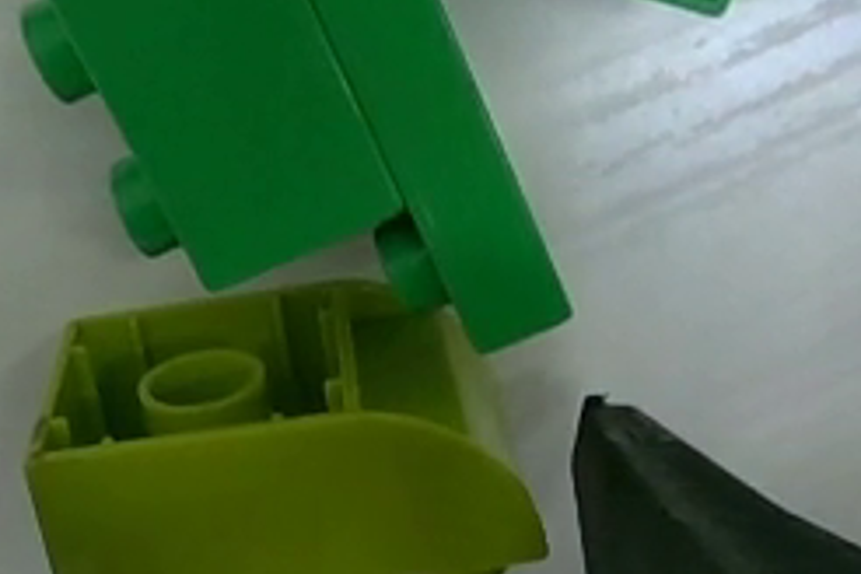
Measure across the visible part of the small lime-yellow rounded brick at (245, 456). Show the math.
Physical span ≈ 4.5 cm
Endpoints: (31, 487), (492, 421)
Apparent span = √((492 − 31)² + (487 − 421)²) = 466 px
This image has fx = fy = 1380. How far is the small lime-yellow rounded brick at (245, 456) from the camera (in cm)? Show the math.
Distance = focal length × physical span / apparent span = 1380 × 4.5 / 466 = 13.3 cm
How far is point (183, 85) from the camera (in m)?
0.113
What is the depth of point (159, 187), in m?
0.116
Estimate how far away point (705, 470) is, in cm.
12.1
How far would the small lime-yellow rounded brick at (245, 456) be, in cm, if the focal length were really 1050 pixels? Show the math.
Distance = focal length × physical span / apparent span = 1050 × 4.5 / 466 = 10.1 cm
